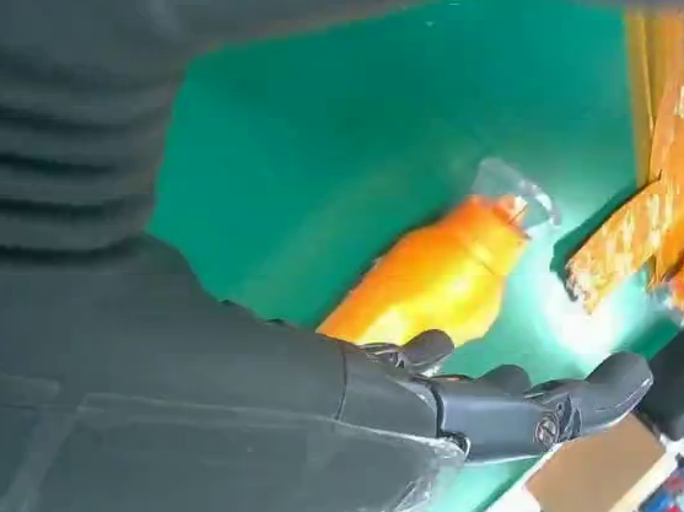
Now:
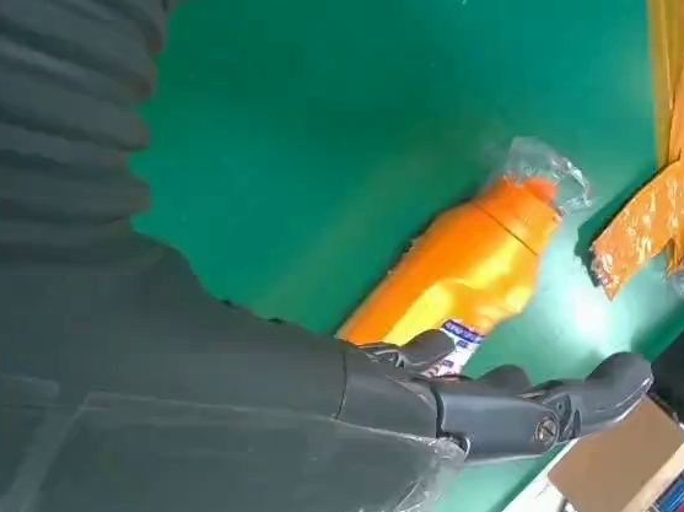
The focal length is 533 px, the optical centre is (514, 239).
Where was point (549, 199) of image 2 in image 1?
[514, 224]
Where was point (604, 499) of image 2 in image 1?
[585, 505]
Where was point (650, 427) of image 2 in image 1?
[628, 440]
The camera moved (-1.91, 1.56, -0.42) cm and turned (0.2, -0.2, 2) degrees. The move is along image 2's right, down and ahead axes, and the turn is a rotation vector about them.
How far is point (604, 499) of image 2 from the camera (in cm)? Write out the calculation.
In image 1: (585, 505)
Lens distortion: small
Corrected for the turn = (585, 505) rotated by (-0.2, 0.2, -2) degrees = (596, 505)
Disparity in x = 596 - 604 = -8 px, too small to triangulate
Depth ~ 81.7 cm
